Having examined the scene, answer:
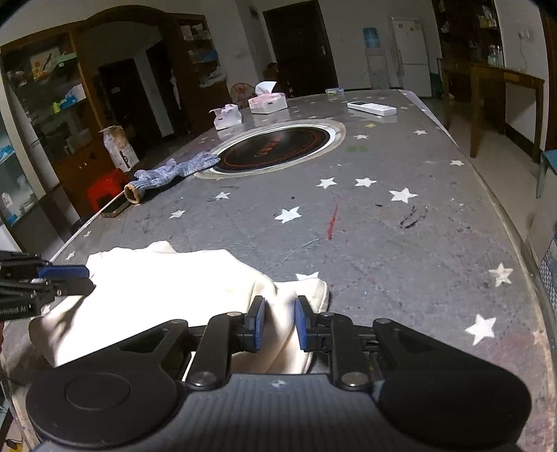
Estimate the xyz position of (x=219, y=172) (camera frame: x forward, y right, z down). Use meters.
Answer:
(0.446, -0.106, -0.122)

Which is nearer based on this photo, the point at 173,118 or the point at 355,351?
the point at 355,351

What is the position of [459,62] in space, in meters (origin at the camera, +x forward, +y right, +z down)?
(1.309, 1.456, -1.429)

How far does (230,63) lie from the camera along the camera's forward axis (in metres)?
3.467

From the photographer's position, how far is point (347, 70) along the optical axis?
3807 mm

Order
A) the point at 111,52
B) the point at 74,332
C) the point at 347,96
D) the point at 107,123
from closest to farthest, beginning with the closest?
1. the point at 74,332
2. the point at 347,96
3. the point at 107,123
4. the point at 111,52

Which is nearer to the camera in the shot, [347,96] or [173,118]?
[347,96]

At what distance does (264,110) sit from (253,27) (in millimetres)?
4135

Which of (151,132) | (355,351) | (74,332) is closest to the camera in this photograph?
(355,351)

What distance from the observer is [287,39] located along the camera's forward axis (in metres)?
3.676

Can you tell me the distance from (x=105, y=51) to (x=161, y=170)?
181.60 inches

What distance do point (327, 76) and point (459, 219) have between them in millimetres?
4880

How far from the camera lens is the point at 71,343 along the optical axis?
0.149m

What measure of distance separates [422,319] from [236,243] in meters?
0.182

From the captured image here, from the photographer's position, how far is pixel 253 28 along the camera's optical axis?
3.291 meters

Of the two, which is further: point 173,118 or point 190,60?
point 173,118

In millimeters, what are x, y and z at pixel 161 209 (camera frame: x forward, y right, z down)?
(375, -182, -48)

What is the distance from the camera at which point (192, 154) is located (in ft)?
1.973

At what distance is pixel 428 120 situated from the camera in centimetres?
43.8

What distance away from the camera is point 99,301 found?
201 millimetres

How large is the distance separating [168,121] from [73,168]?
310.7cm

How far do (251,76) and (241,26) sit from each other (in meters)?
0.930

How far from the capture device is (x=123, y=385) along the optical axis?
47 millimetres
